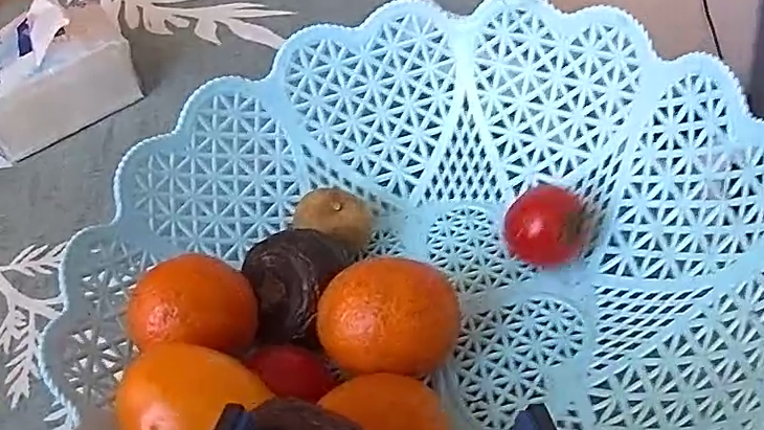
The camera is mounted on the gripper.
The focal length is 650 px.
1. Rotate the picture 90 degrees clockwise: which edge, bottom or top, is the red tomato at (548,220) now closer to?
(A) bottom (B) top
A
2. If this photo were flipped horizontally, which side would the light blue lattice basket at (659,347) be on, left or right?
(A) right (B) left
B
